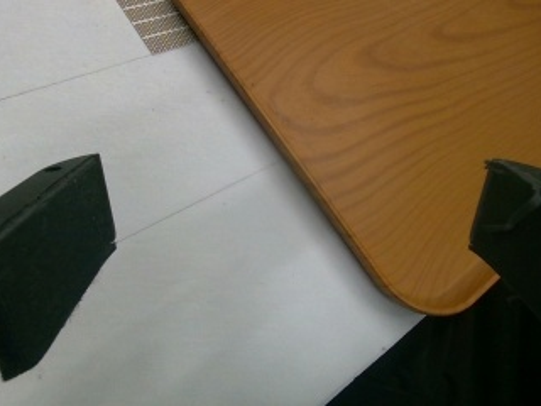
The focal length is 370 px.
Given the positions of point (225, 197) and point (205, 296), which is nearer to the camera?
point (205, 296)

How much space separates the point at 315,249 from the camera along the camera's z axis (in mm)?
182

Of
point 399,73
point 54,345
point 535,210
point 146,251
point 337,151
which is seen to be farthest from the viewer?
point 399,73

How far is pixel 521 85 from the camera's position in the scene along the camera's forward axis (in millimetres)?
268

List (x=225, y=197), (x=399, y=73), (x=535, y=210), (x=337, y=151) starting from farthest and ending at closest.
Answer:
1. (x=399, y=73)
2. (x=337, y=151)
3. (x=225, y=197)
4. (x=535, y=210)

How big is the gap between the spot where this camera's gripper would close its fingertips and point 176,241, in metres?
0.078

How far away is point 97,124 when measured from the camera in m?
0.181

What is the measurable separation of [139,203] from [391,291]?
0.125 metres

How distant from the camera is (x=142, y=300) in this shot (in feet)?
0.502

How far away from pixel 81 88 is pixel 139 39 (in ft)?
0.153

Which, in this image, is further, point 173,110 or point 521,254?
point 173,110

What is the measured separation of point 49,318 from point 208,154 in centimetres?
13.2

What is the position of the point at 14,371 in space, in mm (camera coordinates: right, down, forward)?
(-43, 28, 60)

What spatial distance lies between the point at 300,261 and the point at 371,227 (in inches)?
1.71

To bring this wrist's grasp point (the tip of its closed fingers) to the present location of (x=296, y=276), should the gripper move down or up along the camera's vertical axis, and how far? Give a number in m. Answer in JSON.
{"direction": "down", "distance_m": 0.039}

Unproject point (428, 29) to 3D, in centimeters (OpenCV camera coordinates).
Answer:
(11.6, -12.7, 26.8)

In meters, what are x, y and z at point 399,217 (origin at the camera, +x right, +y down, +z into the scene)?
(0.070, 0.008, 0.199)

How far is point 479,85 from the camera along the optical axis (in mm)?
257

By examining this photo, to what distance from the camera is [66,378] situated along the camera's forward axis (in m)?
0.136

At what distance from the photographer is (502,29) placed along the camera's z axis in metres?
0.290

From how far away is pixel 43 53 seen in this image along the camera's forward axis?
190 millimetres

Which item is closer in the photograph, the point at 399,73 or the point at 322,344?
the point at 322,344

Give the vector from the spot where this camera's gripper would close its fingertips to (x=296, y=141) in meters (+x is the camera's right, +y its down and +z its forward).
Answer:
(0.011, -0.029, 0.095)

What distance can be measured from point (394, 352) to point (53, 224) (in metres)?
0.155

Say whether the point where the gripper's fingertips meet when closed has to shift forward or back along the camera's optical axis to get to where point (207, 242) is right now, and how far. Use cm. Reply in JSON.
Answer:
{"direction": "forward", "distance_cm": 6.3}

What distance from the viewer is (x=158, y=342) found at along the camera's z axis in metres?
0.148

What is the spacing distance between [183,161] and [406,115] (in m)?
0.140
